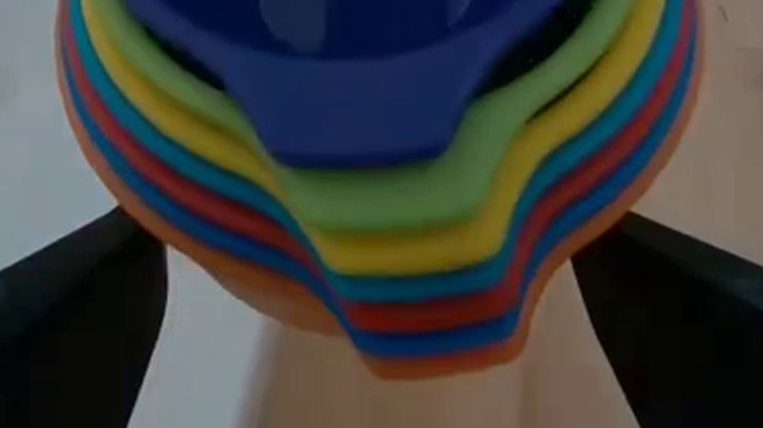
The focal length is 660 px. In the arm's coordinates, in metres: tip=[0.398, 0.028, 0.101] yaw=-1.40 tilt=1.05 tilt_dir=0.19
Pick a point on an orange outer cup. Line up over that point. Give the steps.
Orange outer cup: at (253, 286)
Where the gripper would land: (377, 409)
Error right in the picture ≈ -0.018 m
Error up in the picture ≈ -0.021 m, after correcting for the viewing angle (in raw pixels, the point is above the landing spot)
Picture right, in the arm's axes = (cos(yaw), sin(yaw)) = (cos(-1.40), sin(-1.40)) = (0.170, -0.985)
Picture up, in the arm's axes = (-sin(yaw), cos(yaw)) = (0.985, 0.170)
Move = error right × picture right + error up × picture up = -0.018 × (0.170, -0.985) + (-0.021) × (0.985, 0.170) = (-0.024, 0.014) m
Target = tip + move = (0.398, 0.028) + (-0.024, 0.014) = (0.374, 0.042) m
Length of the move = √((-0.024)² + 0.014²) = 0.028 m
Lined up to begin with (within 0.02 m)? 0.028 ≥ 0.02, so no
